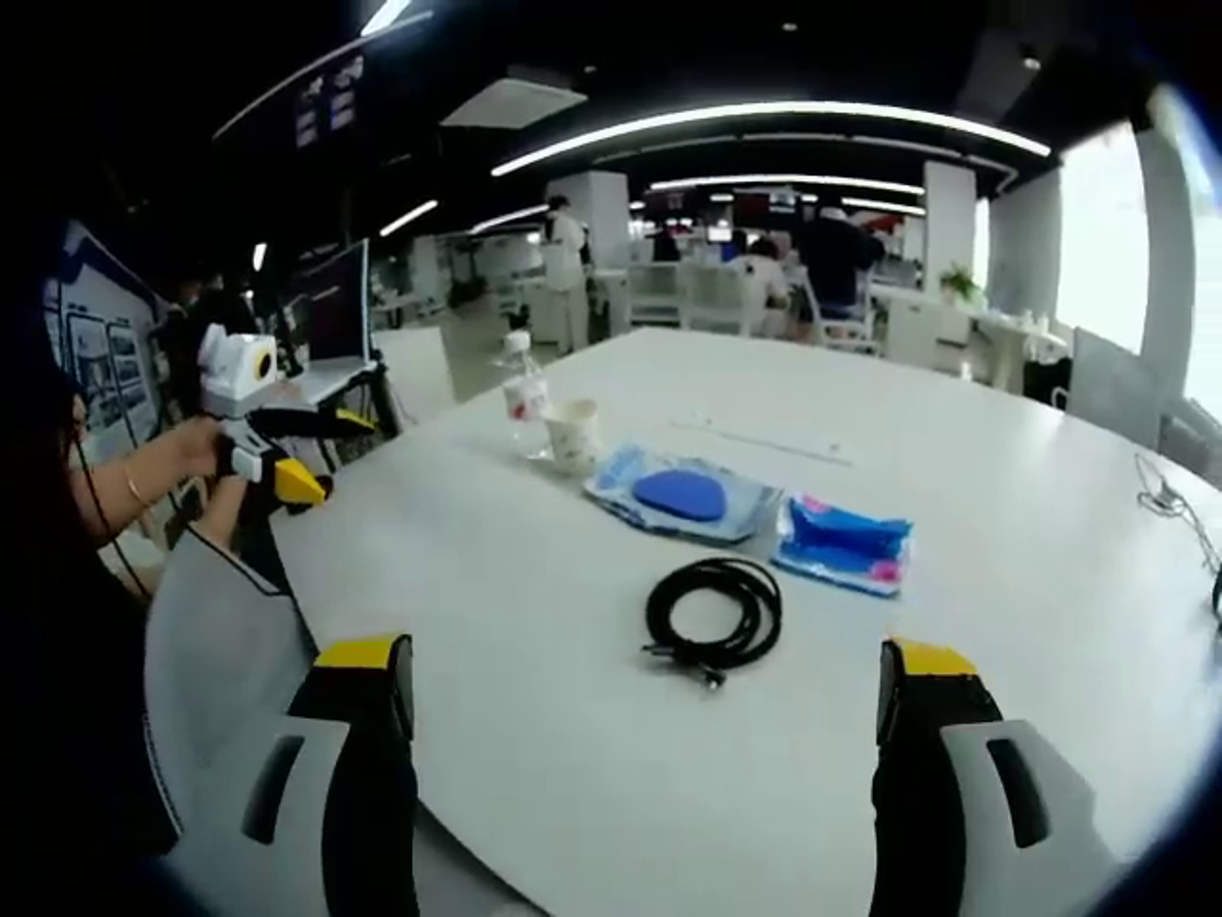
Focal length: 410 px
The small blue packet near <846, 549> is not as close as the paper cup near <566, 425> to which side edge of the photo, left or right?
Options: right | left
left
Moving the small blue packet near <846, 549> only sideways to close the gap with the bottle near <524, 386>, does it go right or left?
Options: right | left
left
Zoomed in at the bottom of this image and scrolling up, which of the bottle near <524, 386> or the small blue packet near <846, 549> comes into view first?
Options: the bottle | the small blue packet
the small blue packet
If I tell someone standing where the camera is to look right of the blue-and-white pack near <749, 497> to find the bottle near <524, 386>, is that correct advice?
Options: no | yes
no
